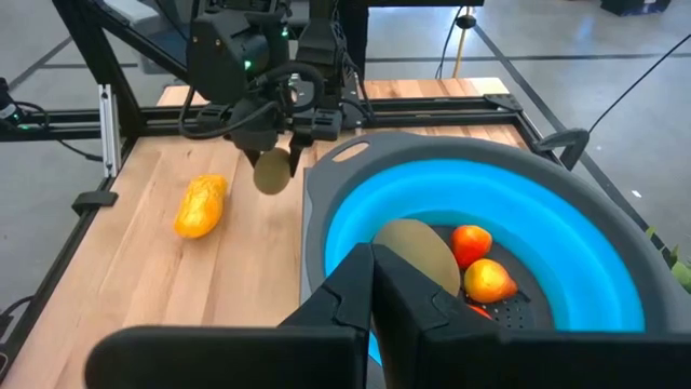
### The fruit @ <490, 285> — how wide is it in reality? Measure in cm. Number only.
3.3

